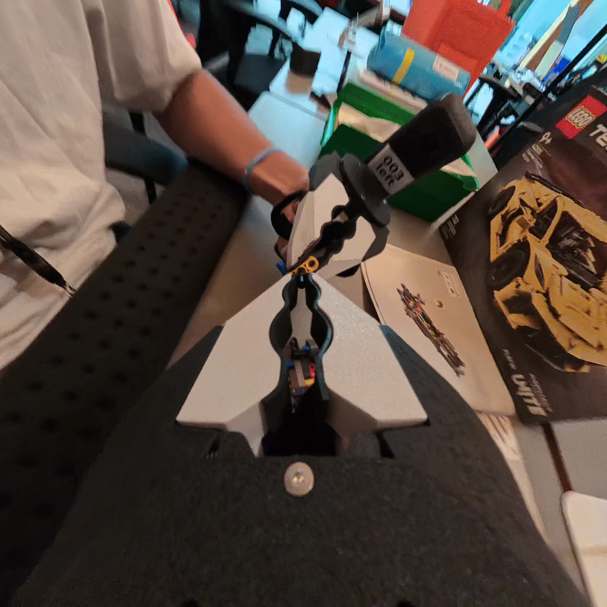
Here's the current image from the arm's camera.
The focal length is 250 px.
Behind point column 53, row 184, at a greater camera distance, sits point column 495, row 83, by 0.93 meters.
Point column 115, row 105 lies at roughly 0.31 meters from the camera.
Of point column 499, row 53 and point column 539, row 454, the shallower in depth is point column 539, row 454.
From point column 53, row 184 to point column 525, row 261 it is 0.57 meters.
The range from the camera to point column 246, row 231 is 0.36 meters.
The camera is separated from point column 525, row 261 by 0.38 meters.
